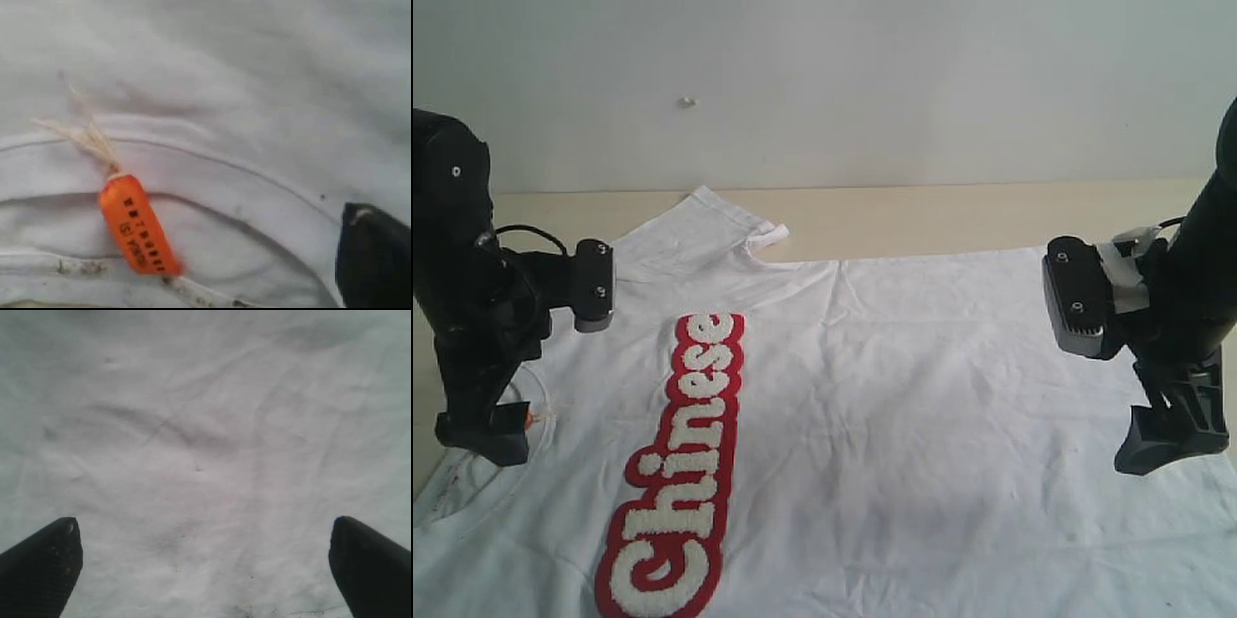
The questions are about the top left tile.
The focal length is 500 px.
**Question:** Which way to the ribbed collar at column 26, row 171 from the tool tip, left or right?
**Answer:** Easy: left.

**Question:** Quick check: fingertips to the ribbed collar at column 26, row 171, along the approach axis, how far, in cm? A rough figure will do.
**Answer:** Looks like 5 centimetres.

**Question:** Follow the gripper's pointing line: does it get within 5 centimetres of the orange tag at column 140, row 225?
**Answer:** yes

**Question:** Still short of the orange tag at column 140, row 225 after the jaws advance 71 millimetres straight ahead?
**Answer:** no

